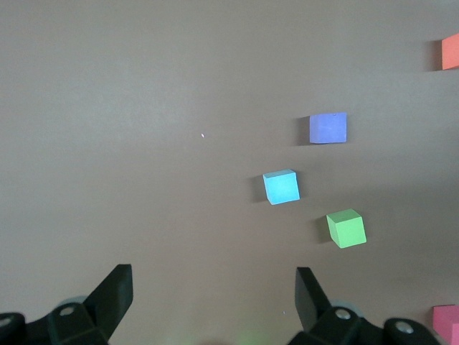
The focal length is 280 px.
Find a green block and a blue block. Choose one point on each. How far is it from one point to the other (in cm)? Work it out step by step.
Green block: pixel (346, 228), depth ≈ 59.6 cm
Blue block: pixel (281, 185), depth ≈ 58.2 cm
Gap in the image plane ≈ 17.1 cm
Depth gap = 59.6 - 58.2 = 1.4 cm
Distance = √(gap in the image plane² + depth gap²) = √(17.1² + 1.4²) = 17.2 cm
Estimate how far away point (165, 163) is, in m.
0.627
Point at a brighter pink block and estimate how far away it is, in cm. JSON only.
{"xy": [445, 314], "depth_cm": 66.9}
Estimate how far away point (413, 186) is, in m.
0.646
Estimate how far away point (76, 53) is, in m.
0.586
